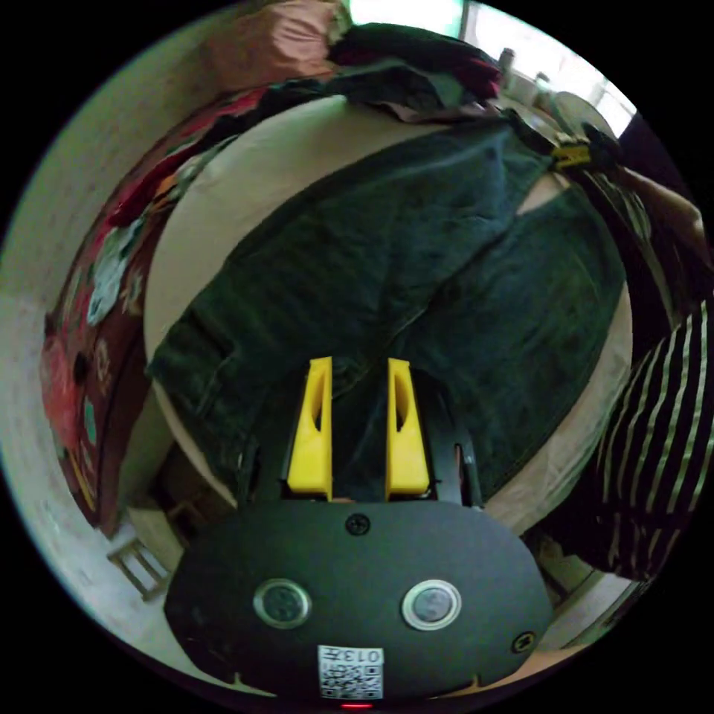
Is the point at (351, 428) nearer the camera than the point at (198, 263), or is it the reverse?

the point at (351, 428)

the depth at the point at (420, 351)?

28.7 cm

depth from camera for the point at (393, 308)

27.3 cm

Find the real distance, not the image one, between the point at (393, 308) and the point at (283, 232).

23.2 cm

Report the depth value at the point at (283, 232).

30.4 cm

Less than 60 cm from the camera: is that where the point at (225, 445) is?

yes

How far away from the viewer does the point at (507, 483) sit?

27.4 cm

